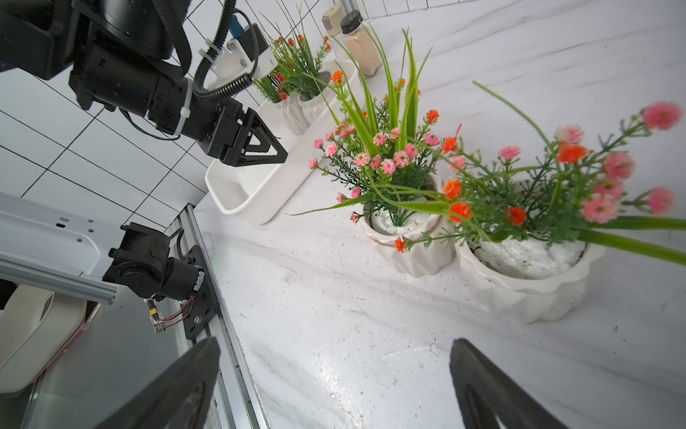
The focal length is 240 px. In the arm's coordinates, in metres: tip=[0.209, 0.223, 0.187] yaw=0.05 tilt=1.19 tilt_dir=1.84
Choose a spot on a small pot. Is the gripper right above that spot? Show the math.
Small pot: at (522, 300)
Going straight down, the gripper lands at: (425, 390)
Offset right in the image ≈ 0.087 m
Offset up in the image ≈ 0.041 m
Image right, in the arm's axes = (cos(yaw), sin(yaw)) = (cos(0.05), sin(0.05)) = (0.999, 0.050)
Image up, in the arm's axes = (-sin(yaw), cos(yaw)) = (-0.050, 0.999)
Move = offset right × image right + offset up × image up = 0.087 × (0.999, 0.050) + 0.041 × (-0.050, 0.999) = (0.085, 0.045) m
Goal = tip + move = (0.209, 0.223) + (0.085, 0.045) = (0.294, 0.268) m
Distance to move = √(0.085² + 0.045²) = 0.096 m
Lined up (within 0.02 m)? 0.096 ≥ 0.02, so no
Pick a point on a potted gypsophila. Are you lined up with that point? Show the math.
Potted gypsophila: at (379, 158)
Going straight down, the gripper lands at: (425, 390)
Offset right in the image ≈ 0.026 m (measured parallel to the ground, though from here the point appears left of the landing spot)
Offset up in the image ≈ 0.119 m
Image right, in the arm's axes = (cos(yaw), sin(yaw)) = (cos(0.05), sin(0.05)) = (0.999, 0.050)
Image up, in the arm's axes = (-sin(yaw), cos(yaw)) = (-0.050, 0.999)
Move = offset right × image right + offset up × image up = 0.026 × (0.999, 0.050) + 0.119 × (-0.050, 0.999) = (0.020, 0.120) m
Goal = tip + move = (0.209, 0.223) + (0.020, 0.120) = (0.229, 0.343) m
Distance to move = √(0.020² + 0.120²) = 0.122 m
Lined up (within 0.02 m)? 0.122 ≥ 0.02, so no
